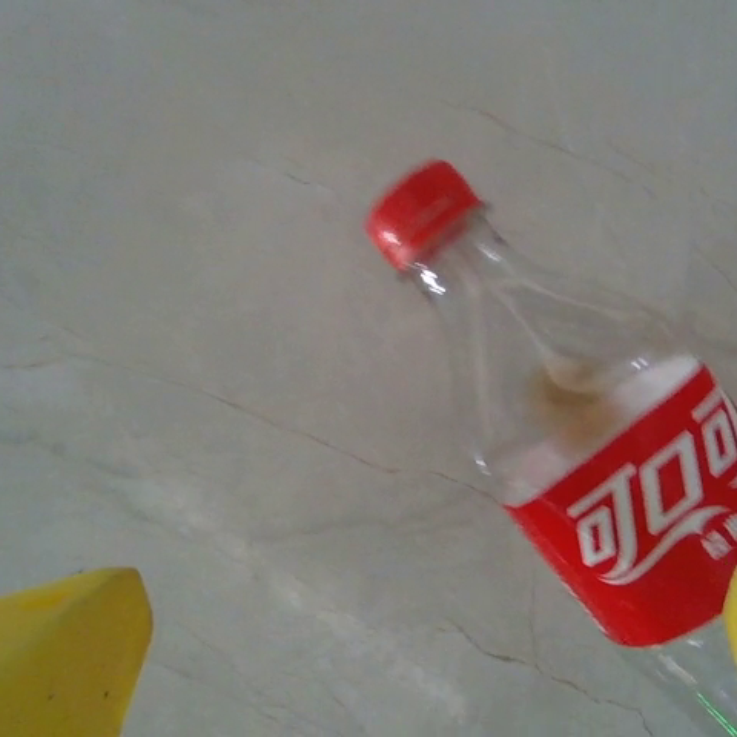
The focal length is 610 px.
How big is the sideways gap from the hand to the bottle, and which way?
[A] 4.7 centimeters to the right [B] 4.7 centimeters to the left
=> A
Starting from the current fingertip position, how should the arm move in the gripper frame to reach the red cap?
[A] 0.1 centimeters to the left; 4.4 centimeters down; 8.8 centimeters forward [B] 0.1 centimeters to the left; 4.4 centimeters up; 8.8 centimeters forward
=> B
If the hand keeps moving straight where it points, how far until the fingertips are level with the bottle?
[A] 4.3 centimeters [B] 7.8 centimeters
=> A
